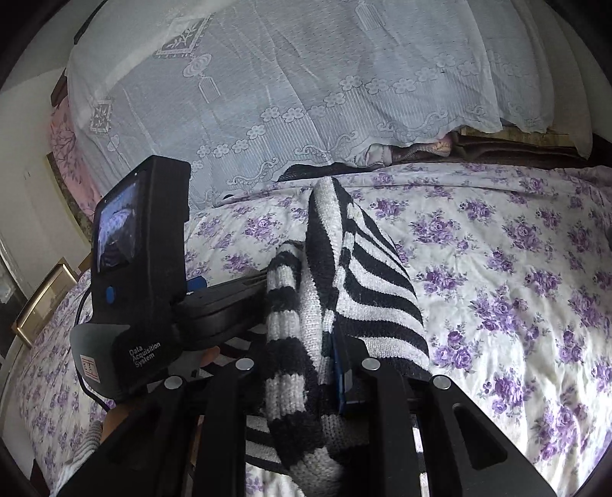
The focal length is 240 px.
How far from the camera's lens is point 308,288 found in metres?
0.110

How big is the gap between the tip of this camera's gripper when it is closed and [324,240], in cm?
4.8

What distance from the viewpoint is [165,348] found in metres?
0.083

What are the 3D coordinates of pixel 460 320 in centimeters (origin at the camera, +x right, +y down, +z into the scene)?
(16.4, 6.5, 21.0)

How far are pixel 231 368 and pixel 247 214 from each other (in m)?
0.455

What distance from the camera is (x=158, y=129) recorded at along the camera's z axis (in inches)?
21.26

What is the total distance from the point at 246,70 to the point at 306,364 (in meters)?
0.645

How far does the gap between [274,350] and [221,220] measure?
0.496 m

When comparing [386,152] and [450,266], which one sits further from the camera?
[386,152]

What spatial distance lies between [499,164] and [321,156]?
443mm

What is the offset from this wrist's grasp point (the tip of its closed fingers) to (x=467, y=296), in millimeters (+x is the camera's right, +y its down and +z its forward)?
(188, 6, 102)

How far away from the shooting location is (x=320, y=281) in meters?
0.112

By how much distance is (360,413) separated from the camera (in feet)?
0.216

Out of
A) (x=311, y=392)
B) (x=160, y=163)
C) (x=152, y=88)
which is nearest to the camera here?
(x=311, y=392)

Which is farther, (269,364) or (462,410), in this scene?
(269,364)

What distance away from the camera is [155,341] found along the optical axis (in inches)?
3.11

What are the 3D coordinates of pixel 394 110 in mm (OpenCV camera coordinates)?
(192, -333, 420)

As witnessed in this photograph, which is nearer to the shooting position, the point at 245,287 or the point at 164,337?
the point at 164,337

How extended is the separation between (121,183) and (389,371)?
0.162 meters

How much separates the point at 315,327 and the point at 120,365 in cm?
8.1

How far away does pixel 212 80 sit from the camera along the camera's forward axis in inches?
17.82

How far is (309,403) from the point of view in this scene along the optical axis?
70mm

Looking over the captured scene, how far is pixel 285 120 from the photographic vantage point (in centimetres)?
51.8

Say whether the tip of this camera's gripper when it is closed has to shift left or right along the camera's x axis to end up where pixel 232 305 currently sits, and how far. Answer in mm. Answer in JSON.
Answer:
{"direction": "left", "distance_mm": 37}

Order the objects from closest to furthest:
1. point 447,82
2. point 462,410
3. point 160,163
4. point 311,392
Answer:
point 462,410 < point 311,392 < point 160,163 < point 447,82

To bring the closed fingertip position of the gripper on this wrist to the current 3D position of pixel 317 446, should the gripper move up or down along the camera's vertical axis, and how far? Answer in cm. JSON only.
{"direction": "down", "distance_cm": 2.3}

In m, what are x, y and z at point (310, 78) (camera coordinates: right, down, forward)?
(0.006, -0.426, 0.434)
